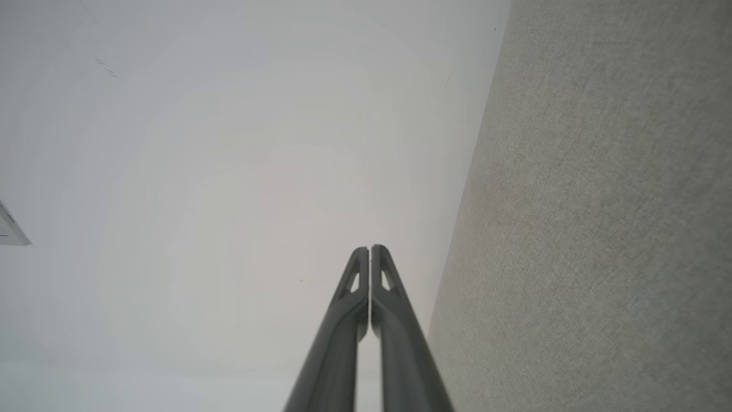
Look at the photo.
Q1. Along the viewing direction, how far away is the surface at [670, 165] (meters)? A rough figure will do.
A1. Approximately 0.13 meters

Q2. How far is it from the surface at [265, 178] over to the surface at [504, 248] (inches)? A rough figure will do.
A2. Approximately 20 inches

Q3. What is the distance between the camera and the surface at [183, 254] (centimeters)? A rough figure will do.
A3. Approximately 69 centimeters

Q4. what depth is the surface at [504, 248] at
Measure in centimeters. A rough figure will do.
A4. Approximately 28 centimeters

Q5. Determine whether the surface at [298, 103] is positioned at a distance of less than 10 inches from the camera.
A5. No

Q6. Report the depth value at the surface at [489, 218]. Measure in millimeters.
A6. Approximately 320 millimeters

